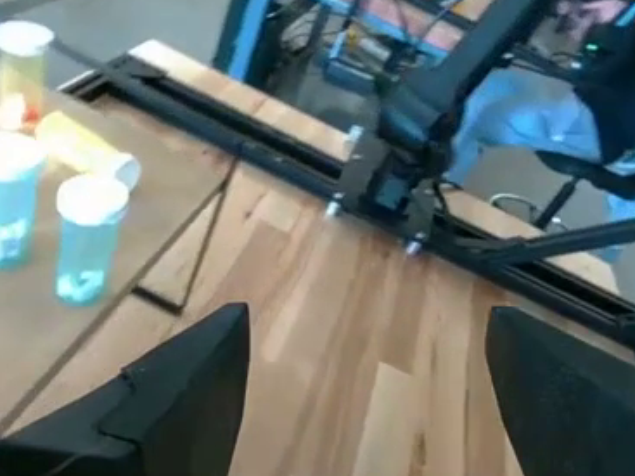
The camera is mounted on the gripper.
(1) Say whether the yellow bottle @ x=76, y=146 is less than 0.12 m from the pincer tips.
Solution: no
